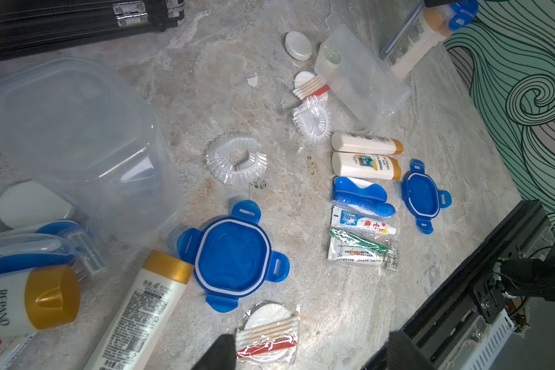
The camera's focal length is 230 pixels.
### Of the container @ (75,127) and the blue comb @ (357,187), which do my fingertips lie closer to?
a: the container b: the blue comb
a

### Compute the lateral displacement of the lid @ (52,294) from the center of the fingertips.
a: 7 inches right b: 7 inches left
b

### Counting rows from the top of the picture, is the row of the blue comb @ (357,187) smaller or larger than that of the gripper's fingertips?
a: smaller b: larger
a

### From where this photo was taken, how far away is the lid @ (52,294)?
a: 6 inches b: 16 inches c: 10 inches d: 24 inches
a

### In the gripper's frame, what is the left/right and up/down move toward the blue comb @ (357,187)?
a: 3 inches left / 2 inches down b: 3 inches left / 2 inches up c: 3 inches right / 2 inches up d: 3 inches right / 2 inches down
d

